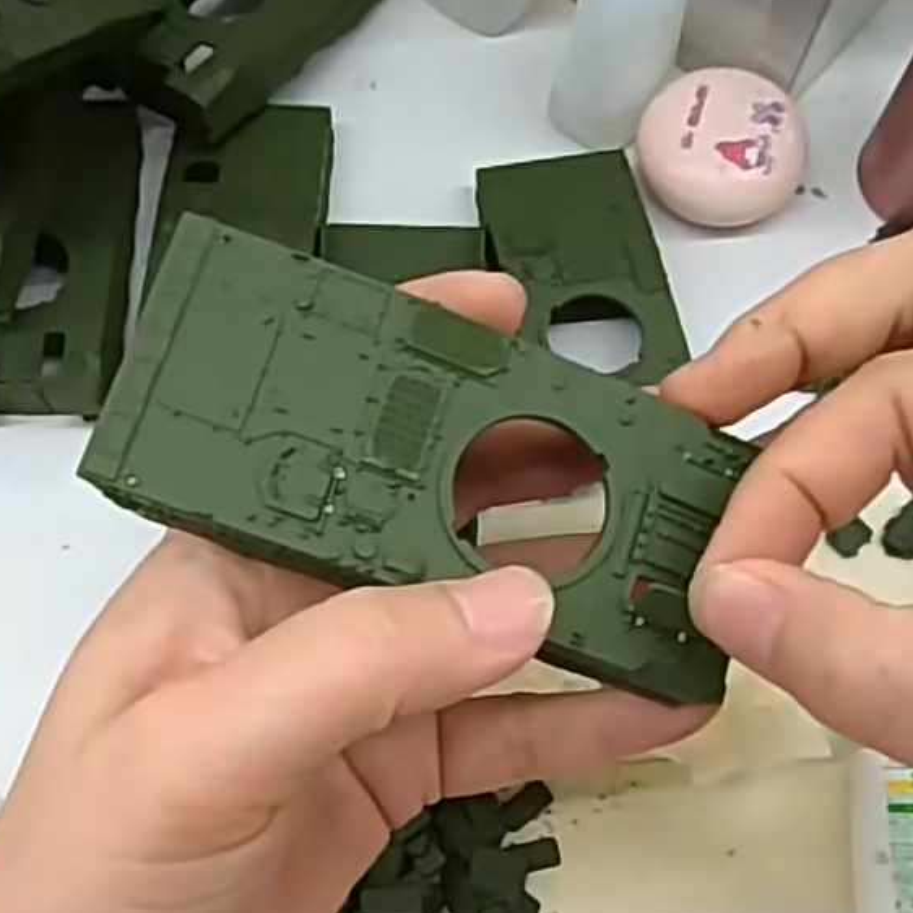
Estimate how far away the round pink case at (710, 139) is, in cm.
31.1
